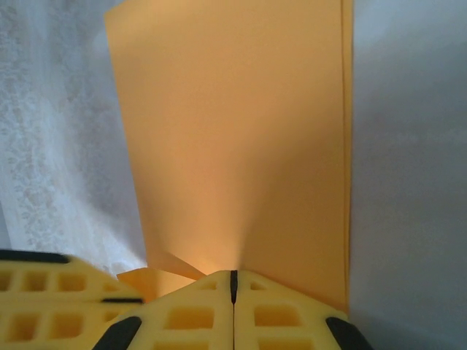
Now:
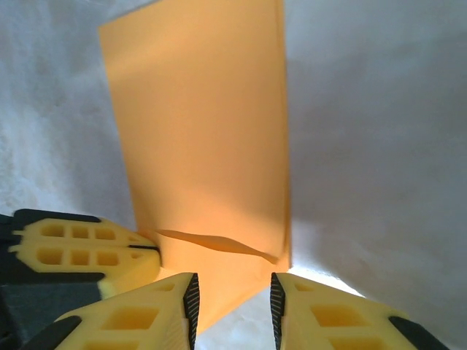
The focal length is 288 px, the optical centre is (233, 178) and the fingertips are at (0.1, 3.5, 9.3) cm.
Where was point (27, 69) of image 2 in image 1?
[42, 58]
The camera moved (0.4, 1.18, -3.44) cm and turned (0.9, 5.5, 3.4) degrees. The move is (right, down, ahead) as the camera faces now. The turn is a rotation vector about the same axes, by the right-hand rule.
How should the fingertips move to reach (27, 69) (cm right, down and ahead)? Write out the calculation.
Match in image 1: (42, 58)
Lens distortion: small
Without the rotation = (42, 58) rotated by (-0.9, -5.5, -3.4) degrees = (-7, 68)
Disparity in x = -7 − 27 = -34 px
Pixels from centre = -7 − 233 = -240 px
Depth = (focal length × move right − pixels from centre × move ahead) ÷ disparity = (288 × 0.4 − (-240) × (-3.44)) ÷ (-34) = (115.2 − 825.6) ÷ (-34) = -710.4 ÷ (-34) = 20.9 cm
Right of the camera ≈ -15.2 cm
Down from the camera ≈ -8.0 cm
From the fingertips = (right, down, depth) − fingertips = (-15.2, -8.0, 20.9) − (0.1, 3.5, 9.3) = (-15.3, -11.5, 11.6) cm
Would the fingertips close on that exact spot? no
